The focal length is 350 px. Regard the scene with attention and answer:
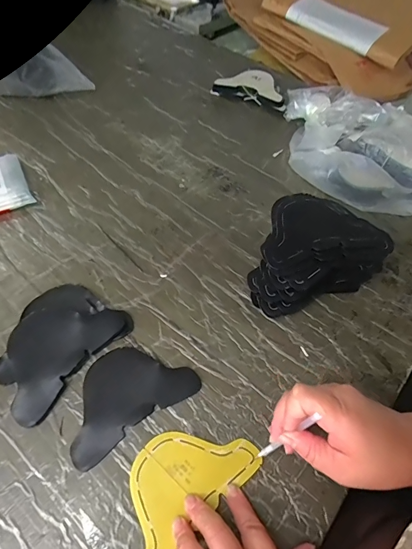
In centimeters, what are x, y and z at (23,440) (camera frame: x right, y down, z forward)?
(-17.9, 16.3, 34.0)

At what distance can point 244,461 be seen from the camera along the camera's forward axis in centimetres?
33.4

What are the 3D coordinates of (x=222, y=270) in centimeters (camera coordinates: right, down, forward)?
(2.2, -0.5, 46.3)

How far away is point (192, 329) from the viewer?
414 mm

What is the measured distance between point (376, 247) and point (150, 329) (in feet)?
0.922

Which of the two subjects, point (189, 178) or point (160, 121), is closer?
point (189, 178)

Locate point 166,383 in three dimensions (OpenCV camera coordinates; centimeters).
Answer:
(-4.2, 11.8, 37.5)

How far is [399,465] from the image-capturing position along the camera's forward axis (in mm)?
259

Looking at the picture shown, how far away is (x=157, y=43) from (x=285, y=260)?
661 millimetres

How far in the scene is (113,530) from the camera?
0.303 meters

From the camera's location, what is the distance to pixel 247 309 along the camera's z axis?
0.431m

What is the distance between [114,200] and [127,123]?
19.0 centimetres

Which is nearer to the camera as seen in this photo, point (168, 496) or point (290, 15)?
point (168, 496)

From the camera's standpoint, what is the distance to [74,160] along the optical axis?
0.571 m

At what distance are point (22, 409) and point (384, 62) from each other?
874 millimetres

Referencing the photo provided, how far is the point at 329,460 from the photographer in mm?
270

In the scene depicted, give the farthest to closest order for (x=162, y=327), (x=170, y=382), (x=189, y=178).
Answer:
(x=189, y=178) > (x=162, y=327) > (x=170, y=382)

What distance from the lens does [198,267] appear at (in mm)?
462

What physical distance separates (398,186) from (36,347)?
529 mm

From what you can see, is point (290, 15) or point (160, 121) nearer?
point (160, 121)

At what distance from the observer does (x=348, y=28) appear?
2.401 feet

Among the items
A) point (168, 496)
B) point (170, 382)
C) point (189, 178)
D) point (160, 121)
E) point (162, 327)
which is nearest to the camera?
point (168, 496)

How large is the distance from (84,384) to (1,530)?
0.135m
